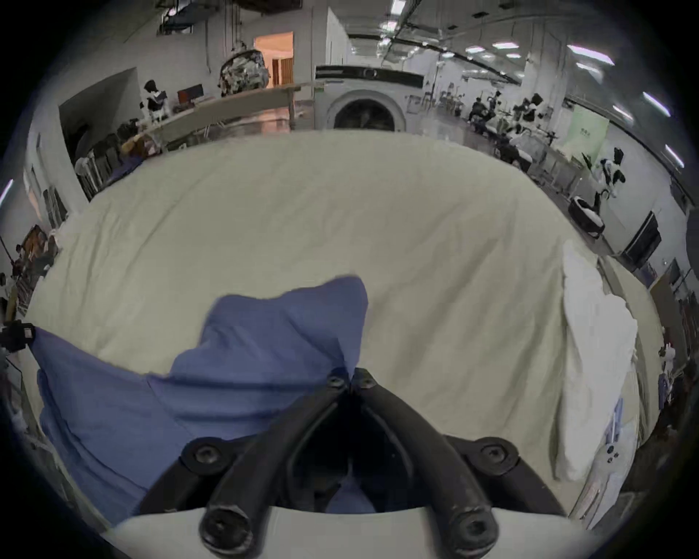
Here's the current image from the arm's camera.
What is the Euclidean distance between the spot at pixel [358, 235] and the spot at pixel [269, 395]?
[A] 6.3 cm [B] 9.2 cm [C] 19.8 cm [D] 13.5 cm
[C] 19.8 cm
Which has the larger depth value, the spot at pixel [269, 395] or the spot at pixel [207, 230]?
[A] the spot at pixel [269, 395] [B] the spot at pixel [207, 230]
[B] the spot at pixel [207, 230]
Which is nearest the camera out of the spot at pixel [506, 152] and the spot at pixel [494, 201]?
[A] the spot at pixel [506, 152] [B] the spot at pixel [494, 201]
[B] the spot at pixel [494, 201]
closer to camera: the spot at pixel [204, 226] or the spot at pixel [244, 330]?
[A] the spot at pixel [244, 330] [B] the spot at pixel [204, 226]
[A] the spot at pixel [244, 330]
